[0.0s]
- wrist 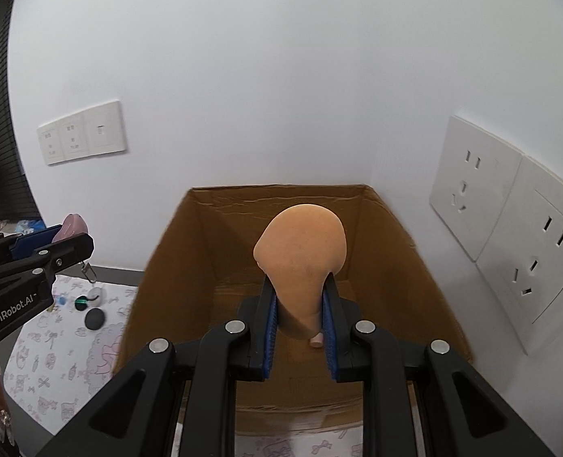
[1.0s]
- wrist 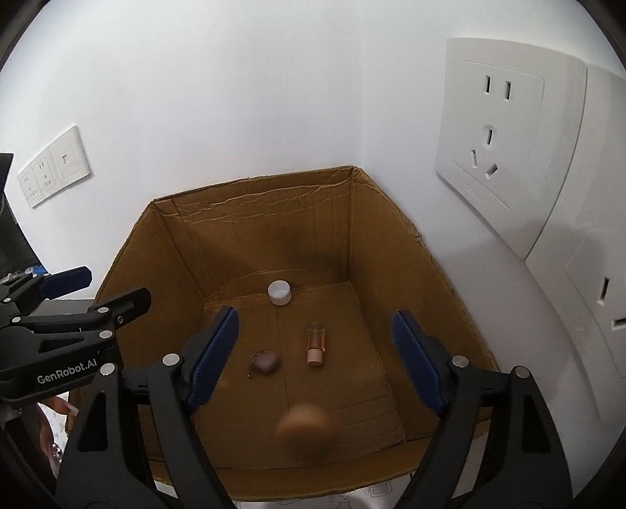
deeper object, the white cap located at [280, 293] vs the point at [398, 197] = white cap located at [280, 293]
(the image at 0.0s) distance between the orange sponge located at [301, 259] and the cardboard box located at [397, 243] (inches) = 8.2
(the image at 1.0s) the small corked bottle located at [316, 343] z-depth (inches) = 12.5
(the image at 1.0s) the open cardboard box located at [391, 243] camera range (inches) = 8.8
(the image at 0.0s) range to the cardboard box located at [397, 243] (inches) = 10.8
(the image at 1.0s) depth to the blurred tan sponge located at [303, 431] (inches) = 9.2
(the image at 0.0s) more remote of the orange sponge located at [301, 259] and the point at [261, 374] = orange sponge located at [301, 259]
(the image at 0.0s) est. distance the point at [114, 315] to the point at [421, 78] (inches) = 25.1
